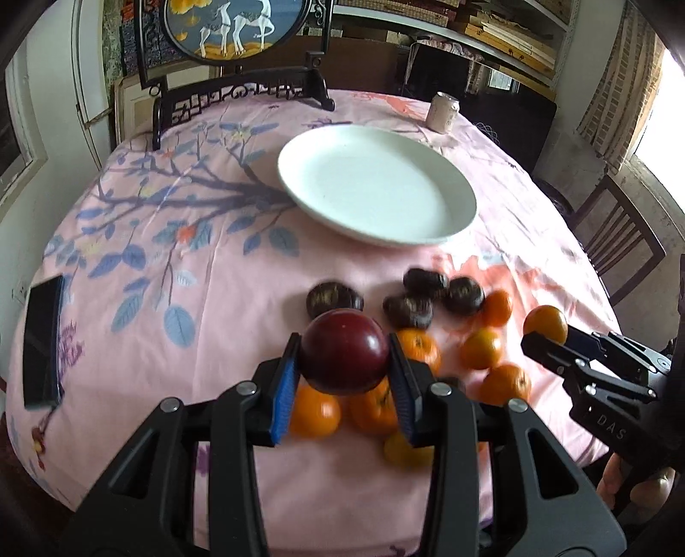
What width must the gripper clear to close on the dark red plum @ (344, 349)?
4cm
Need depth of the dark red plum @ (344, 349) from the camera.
10cm
